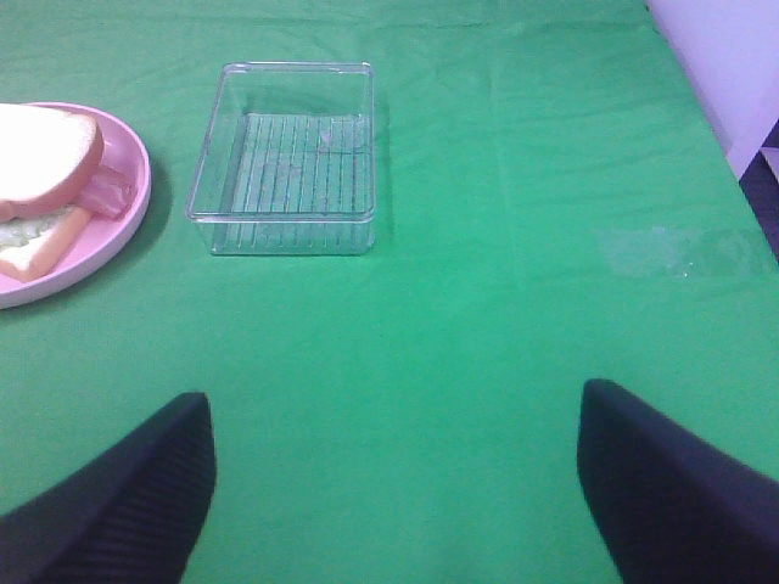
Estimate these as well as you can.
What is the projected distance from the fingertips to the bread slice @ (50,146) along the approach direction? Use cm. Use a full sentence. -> For the fingertips to be even with the bread slice @ (50,146), the arm must advance 35.5 cm.
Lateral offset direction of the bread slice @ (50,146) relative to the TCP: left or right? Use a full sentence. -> From the hand's current position, the bread slice @ (50,146) is to the left.
